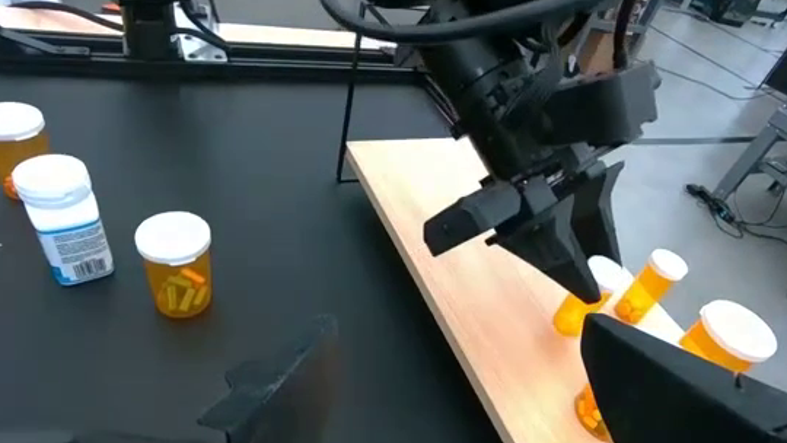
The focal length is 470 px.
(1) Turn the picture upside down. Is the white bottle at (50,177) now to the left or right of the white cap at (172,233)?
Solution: right
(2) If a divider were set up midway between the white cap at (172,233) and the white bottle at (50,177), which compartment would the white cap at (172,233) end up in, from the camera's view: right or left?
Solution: right
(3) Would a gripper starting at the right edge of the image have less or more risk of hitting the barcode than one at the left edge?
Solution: less
